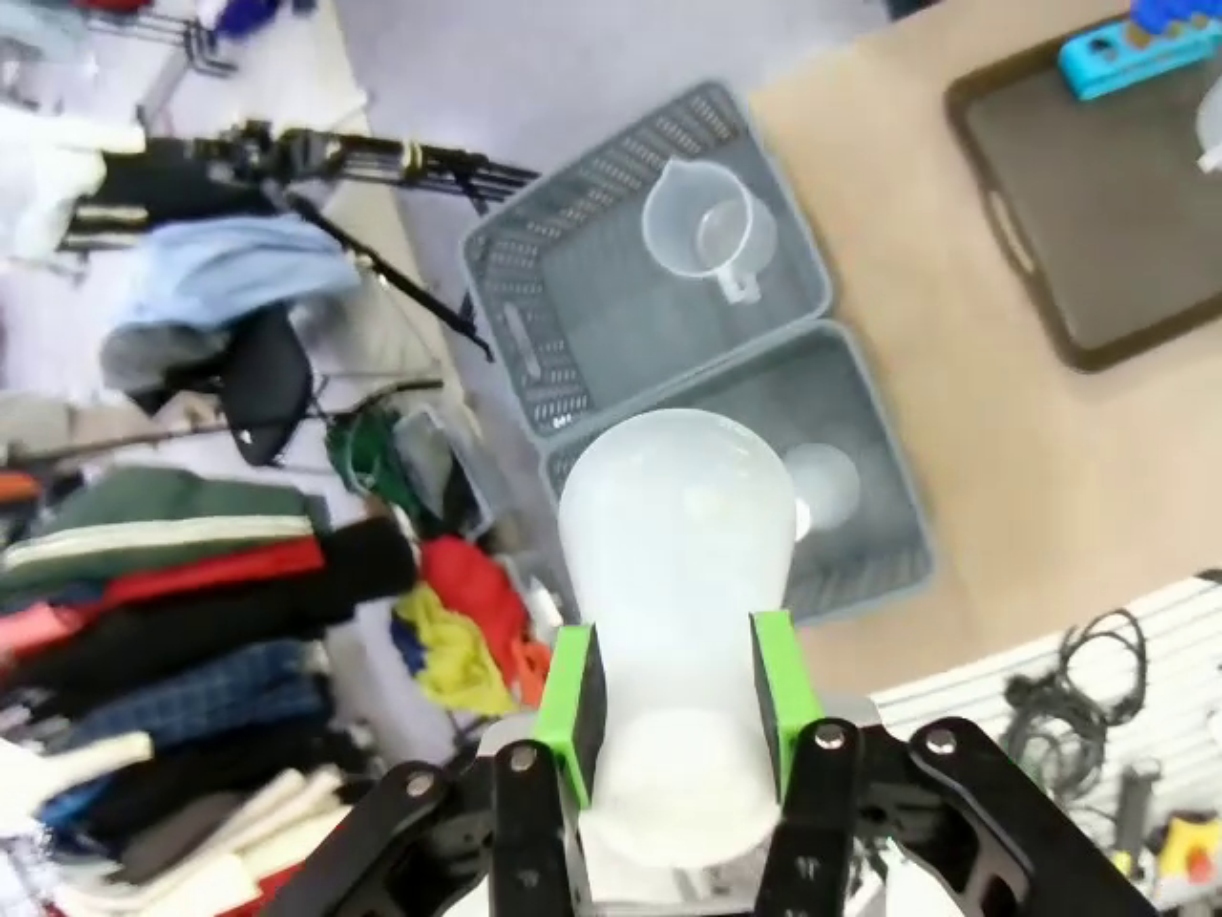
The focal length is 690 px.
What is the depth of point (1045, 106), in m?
0.48
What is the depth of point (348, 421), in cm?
194.4
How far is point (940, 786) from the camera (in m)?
0.09
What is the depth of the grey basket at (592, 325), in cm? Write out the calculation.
Real span ≈ 31.6 cm
Edges: (488, 321), (787, 191)
Span in pixels = √((787 - 488)² + (321 - 191)²) = 326 px
Distance = focal length · real span / span in pixels = 690 · 31.6 / 326 = 66.9 cm
